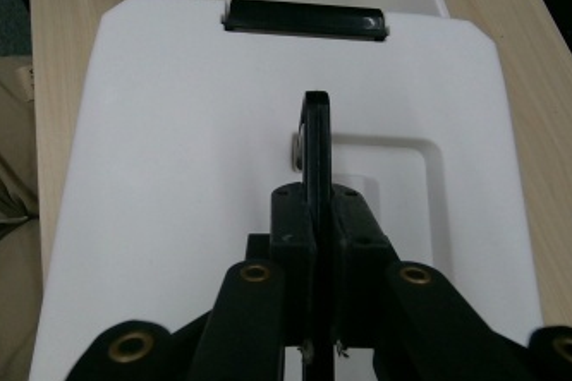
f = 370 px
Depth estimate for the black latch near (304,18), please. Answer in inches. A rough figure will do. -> around 6 in
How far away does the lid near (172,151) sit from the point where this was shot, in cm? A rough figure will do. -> around 13 cm
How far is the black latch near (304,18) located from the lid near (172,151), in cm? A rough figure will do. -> around 8 cm
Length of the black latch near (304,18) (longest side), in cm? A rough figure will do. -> around 7 cm
